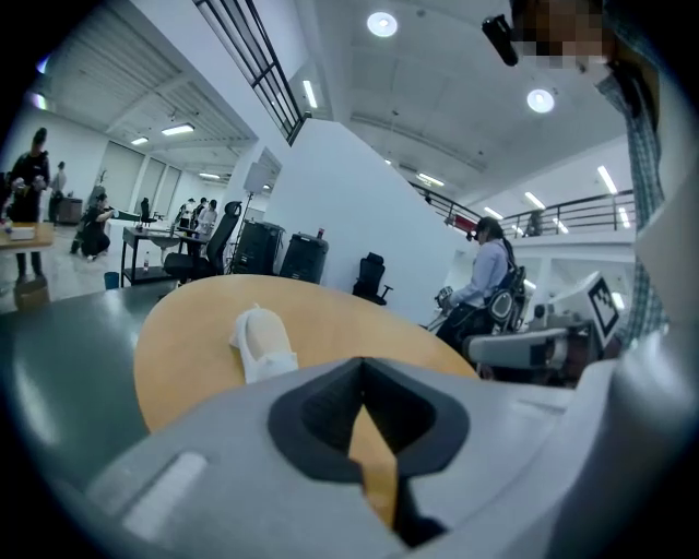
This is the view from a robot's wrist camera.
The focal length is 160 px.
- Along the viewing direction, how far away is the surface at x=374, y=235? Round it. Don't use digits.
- nine feet
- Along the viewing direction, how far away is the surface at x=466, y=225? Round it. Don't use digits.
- thirteen feet
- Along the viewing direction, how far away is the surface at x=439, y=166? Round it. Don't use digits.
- fourteen feet
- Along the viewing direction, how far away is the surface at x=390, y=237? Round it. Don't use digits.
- nine feet
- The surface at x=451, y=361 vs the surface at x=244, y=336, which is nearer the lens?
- the surface at x=244, y=336
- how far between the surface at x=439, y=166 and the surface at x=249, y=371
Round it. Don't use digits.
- twenty-one feet
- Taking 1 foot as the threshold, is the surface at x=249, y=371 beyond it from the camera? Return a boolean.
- false
